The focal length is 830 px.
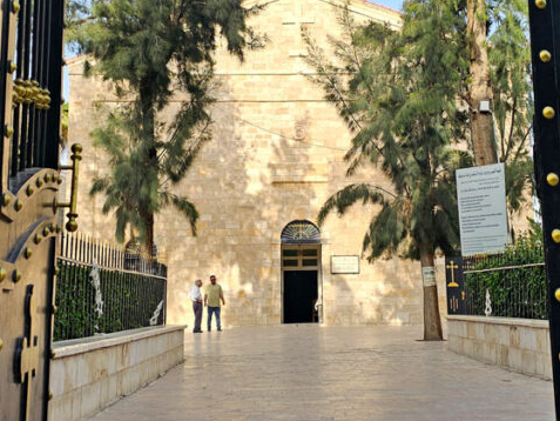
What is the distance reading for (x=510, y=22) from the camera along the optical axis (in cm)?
1267

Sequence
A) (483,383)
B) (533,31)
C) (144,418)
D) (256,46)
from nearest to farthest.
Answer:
(533,31)
(144,418)
(483,383)
(256,46)

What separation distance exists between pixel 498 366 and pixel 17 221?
9.86m

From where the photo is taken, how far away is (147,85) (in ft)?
55.4

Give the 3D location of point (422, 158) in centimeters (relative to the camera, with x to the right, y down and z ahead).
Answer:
(286, -105, 1662)

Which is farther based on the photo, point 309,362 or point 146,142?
point 146,142

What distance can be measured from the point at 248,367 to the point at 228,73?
1655 cm

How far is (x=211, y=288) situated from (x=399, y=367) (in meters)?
11.7

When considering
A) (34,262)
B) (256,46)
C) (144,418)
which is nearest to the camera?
(34,262)

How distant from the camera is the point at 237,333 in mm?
22633

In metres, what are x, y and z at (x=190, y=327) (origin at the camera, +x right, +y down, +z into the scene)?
(-2.74, 3.58, 25.99)

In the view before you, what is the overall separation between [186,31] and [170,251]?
10.1 metres

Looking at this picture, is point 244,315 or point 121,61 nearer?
point 121,61

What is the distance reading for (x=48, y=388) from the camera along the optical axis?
318 cm

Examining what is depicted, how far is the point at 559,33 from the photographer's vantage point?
7.32ft

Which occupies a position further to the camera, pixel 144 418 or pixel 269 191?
pixel 269 191

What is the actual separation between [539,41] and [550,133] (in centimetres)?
26

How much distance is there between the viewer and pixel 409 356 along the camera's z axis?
1358cm

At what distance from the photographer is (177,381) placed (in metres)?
10.5

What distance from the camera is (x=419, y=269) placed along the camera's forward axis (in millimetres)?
25393

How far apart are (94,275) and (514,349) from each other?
5.46 meters

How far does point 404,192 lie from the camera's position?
57.5 ft

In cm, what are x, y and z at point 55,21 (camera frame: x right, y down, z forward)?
(-89, -75, 333)
